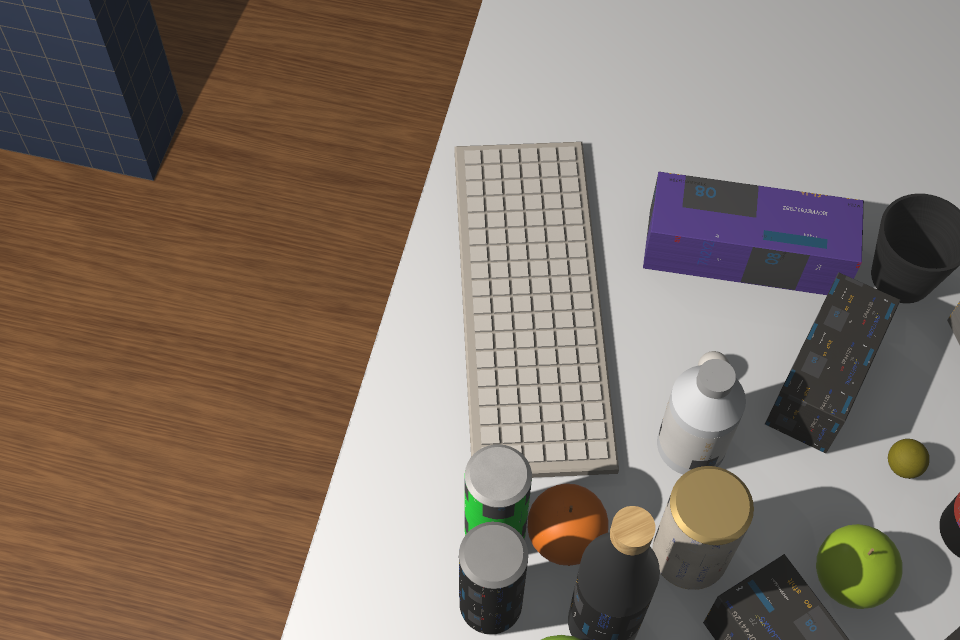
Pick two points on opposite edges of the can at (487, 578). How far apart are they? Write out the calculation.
True size ≈ 5.1 cm
Edge pixels: (459, 578), (525, 578)
Apparent size = 525 - 459 = 66 px
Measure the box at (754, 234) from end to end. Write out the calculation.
True size ≈ 19.6 cm
Edge pixels: (649, 219), (861, 250)
Apparent size = sqrt((861 - 649)^2 + (250 - 219)^2) = 214 px
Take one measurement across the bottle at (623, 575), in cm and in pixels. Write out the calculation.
True size ≈ 5.8 cm
Edge pixels: (580, 565), (657, 584)
Apparent size = sqrt((657 - 580)^2 + (584 - 565)^2) = 79 px
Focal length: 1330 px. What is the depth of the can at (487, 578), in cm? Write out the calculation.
Depth = focal length * true size / apparent size = 1330 * 5.1 / 66 = 102.8 cm
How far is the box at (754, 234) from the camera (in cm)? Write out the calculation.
Depth = focal length * true size / apparent size = 1330 * 19.6 / 214 = 121.8 cm
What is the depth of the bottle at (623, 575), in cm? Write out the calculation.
Depth = focal length * true size / apparent size = 1330 * 5.8 / 79 = 97.6 cm
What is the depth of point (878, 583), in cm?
108.0
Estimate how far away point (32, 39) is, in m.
1.867
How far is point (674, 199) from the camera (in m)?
1.248
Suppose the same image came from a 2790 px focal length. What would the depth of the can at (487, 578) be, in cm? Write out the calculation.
Depth = focal length * true size / apparent size = 2790 * 5.1 / 66 = 215.6 cm
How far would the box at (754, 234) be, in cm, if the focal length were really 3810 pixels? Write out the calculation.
Depth = focal length * true size / apparent size = 3810 * 19.6 / 214 = 349.0 cm
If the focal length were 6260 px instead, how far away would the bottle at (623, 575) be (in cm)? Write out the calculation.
Depth = focal length * true size / apparent size = 6260 * 5.8 / 79 = 459.6 cm
